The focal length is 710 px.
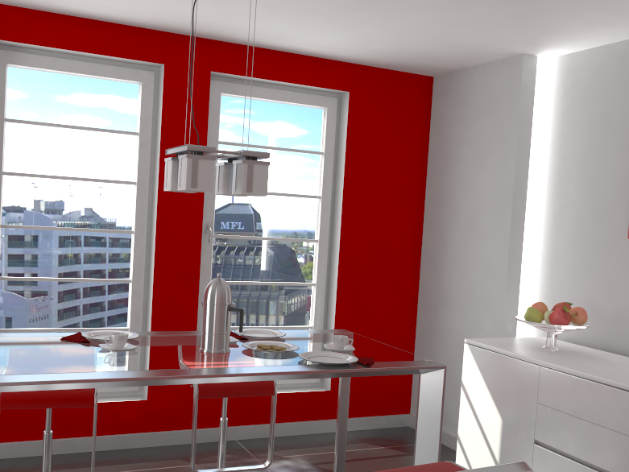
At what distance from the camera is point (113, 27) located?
4290 millimetres

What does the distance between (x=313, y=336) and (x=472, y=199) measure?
2.14 meters

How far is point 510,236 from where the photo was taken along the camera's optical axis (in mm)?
4458

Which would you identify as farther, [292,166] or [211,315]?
[292,166]

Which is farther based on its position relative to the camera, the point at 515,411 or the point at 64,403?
the point at 515,411

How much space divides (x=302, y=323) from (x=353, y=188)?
102 centimetres

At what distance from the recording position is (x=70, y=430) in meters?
4.28

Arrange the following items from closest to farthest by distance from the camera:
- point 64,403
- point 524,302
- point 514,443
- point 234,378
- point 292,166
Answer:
point 234,378, point 64,403, point 514,443, point 524,302, point 292,166

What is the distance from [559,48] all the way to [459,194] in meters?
1.15

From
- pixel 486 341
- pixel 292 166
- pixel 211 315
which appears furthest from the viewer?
pixel 292 166

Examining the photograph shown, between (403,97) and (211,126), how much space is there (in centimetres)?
144

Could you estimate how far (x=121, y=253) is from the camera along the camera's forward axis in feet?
14.7

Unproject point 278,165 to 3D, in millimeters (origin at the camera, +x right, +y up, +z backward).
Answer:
(-250, 484, -4923)

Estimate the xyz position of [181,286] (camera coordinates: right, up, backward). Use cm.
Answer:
(-85, -32, -454)

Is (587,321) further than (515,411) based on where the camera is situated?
Yes

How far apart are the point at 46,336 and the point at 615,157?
3.12 metres

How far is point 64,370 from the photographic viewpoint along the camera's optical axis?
2.15 meters

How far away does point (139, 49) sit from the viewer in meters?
4.36

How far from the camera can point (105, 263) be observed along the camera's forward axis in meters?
4.45

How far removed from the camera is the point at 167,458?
14.1ft

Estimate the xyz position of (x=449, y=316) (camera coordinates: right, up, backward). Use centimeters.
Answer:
(94, -56, -497)

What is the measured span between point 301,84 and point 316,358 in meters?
2.70

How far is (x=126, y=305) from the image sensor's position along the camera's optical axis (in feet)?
14.8
